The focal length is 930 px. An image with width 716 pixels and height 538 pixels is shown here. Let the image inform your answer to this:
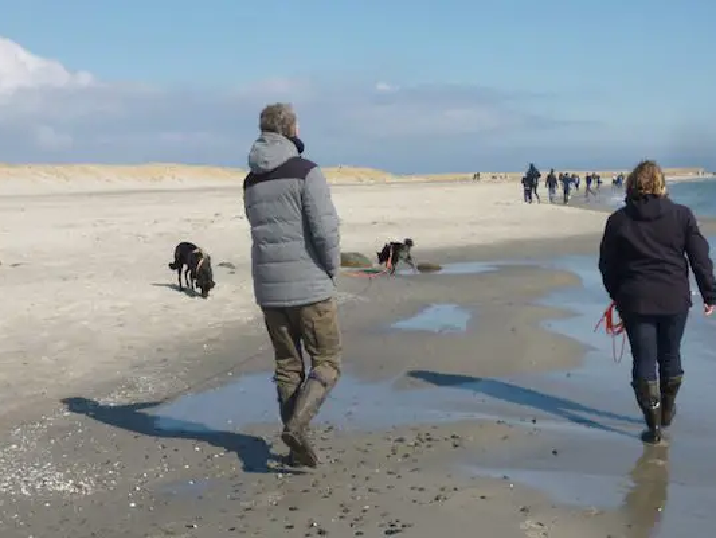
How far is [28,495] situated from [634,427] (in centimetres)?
366

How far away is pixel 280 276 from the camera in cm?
483

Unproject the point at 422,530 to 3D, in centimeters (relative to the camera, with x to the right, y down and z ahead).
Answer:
(29, 117, 413)

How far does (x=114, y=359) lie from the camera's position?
8110 mm

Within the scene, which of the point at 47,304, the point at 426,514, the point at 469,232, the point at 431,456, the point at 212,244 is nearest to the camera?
the point at 426,514

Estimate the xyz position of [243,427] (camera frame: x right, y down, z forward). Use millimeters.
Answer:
(-736, 1022, 6032)

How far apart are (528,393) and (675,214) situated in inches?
84.4

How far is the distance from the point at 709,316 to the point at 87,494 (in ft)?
26.4

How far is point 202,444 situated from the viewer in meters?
5.59

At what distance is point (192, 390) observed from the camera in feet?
23.4

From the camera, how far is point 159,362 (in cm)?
808

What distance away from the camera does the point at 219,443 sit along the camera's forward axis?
18.4 feet

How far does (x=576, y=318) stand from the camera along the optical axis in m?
10.6

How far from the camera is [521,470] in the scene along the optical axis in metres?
5.03

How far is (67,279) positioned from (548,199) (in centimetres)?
3515

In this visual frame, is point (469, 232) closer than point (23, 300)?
No

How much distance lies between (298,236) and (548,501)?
6.01 feet

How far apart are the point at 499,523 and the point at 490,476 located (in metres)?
0.69

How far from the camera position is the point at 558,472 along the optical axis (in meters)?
4.99

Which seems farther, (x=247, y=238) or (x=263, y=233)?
(x=247, y=238)

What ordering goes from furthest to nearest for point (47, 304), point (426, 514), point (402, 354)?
point (47, 304) → point (402, 354) → point (426, 514)

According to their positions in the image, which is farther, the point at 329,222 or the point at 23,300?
the point at 23,300

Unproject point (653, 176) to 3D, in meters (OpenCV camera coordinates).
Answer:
(1.73, -0.54, 5.33)
